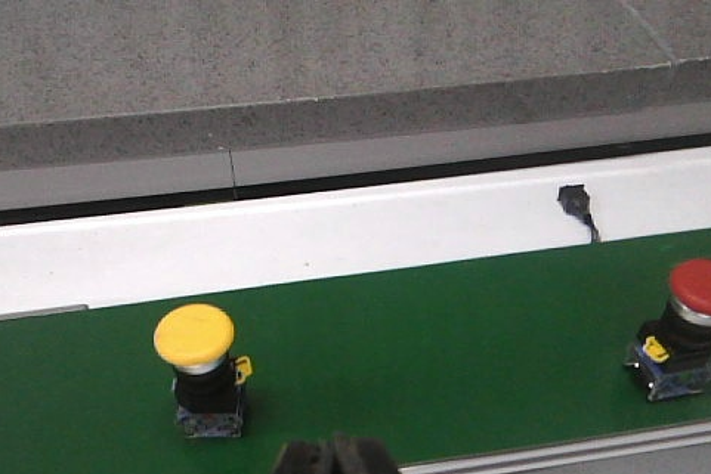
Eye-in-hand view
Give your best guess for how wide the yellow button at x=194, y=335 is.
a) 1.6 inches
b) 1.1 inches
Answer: a)
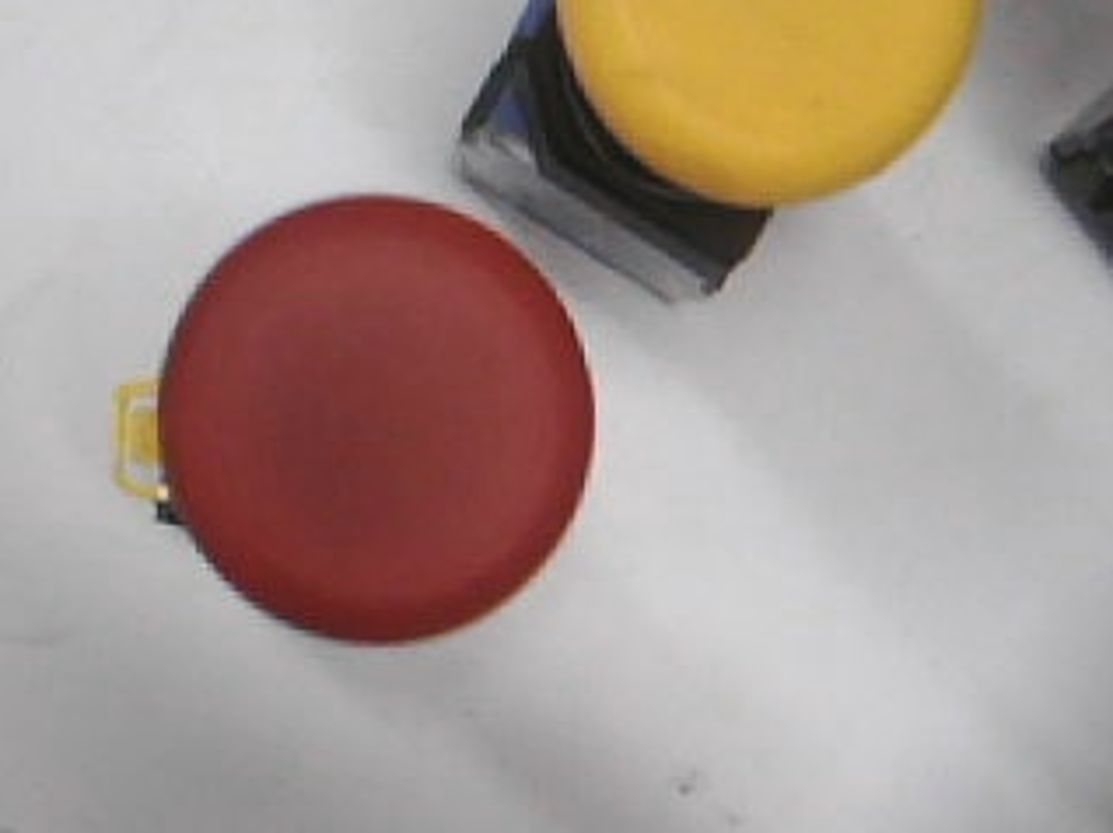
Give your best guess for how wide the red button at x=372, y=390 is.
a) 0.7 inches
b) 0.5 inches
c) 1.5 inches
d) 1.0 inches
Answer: c)
